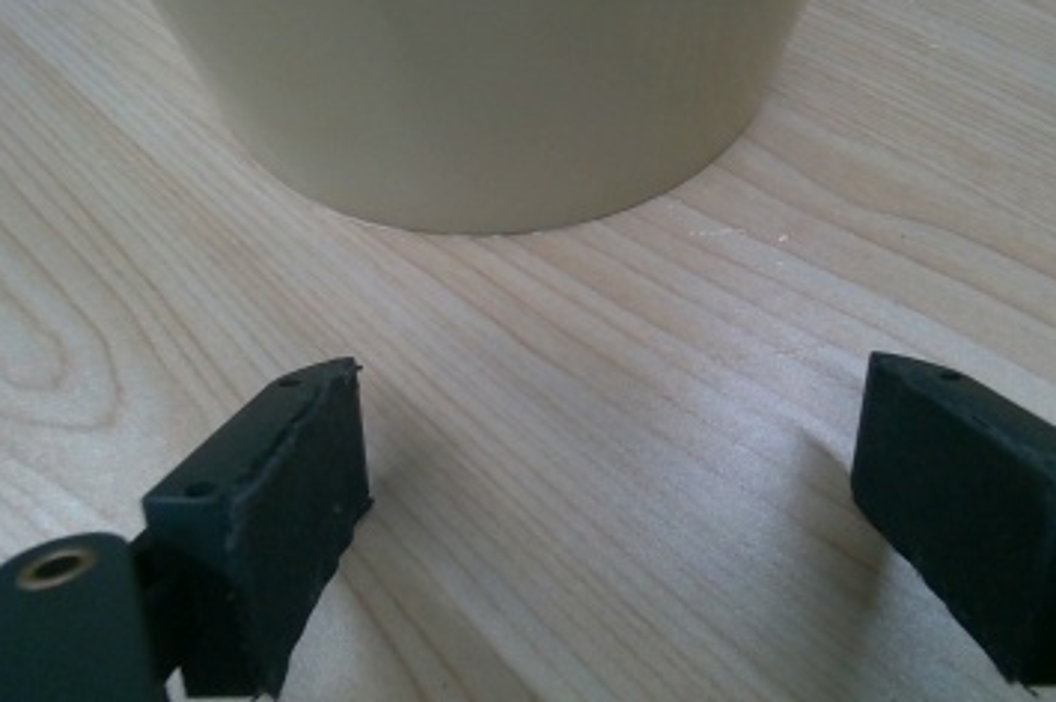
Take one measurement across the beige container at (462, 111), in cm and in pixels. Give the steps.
Real size: about 10.4 cm
Opposite edges: (221, 110), (754, 110)
Size in the image = 754 - 221 = 533 px
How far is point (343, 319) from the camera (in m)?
0.117
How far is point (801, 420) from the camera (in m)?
0.107
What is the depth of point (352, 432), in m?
0.082
